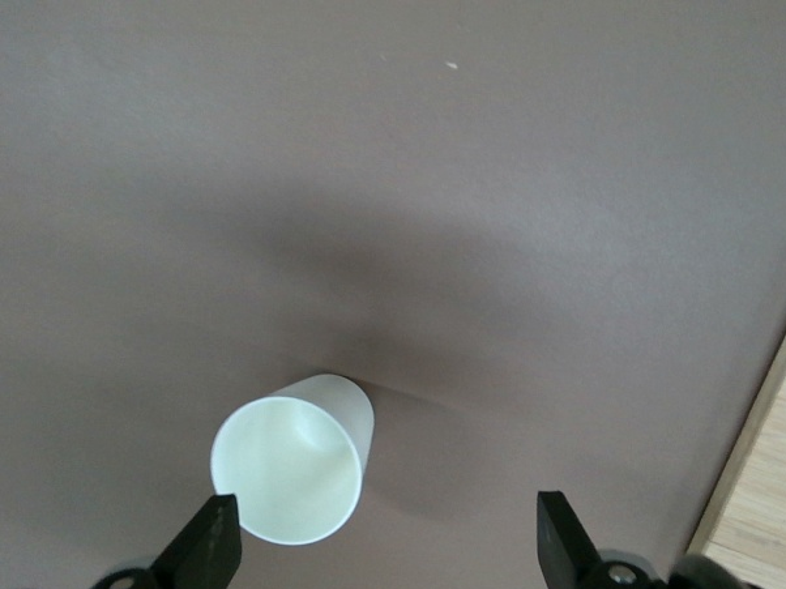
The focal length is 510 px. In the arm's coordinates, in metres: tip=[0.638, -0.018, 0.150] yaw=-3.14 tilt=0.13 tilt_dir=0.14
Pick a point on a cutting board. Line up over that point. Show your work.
Cutting board: pixel (767, 523)
Where the gripper would land: (430, 381)
Offset right in the picture ≈ 0.193 m
Offset up in the picture ≈ -0.076 m
Picture right, in the arm's axes = (cos(yaw), sin(yaw)) = (cos(-3.14), sin(-3.14)) = (-1.000, -0.002)
Picture up, in the arm's axes = (-sin(yaw), cos(yaw)) = (0.002, -1.000)
Move = offset right × picture right + offset up × picture up = 0.193 × (-1.000, -0.002) + (-0.076) × (0.002, -1.000) = (-0.193, 0.076) m
Target = tip + move = (0.638, -0.018) + (-0.193, 0.076) = (0.445, 0.058) m
Distance to move = √((-0.193)² + 0.076²) = 0.207 m
Lined up to begin with (within 0.02 m)? 0.207 ≥ 0.02, so no
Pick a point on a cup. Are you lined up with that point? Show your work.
Cup: pixel (291, 451)
Where the gripper would land: (430, 381)
Offset right in the picture ≈ -0.083 m
Offset up in the picture ≈ -0.041 m
Picture right, in the arm's axes = (cos(yaw), sin(yaw)) = (cos(-3.14), sin(-3.14)) = (-1.000, -0.002)
Picture up, in the arm's axes = (-sin(yaw), cos(yaw)) = (0.002, -1.000)
Move = offset right × picture right + offset up × picture up = -0.083 × (-1.000, -0.002) + (-0.041) × (0.002, -1.000) = (0.083, 0.041) m
Target = tip + move = (0.638, -0.018) + (0.083, 0.041) = (0.721, 0.023) m
Distance to move = √(0.083² + 0.041²) = 0.093 m
Lined up (within 0.02 m)? 0.093 ≥ 0.02, so no
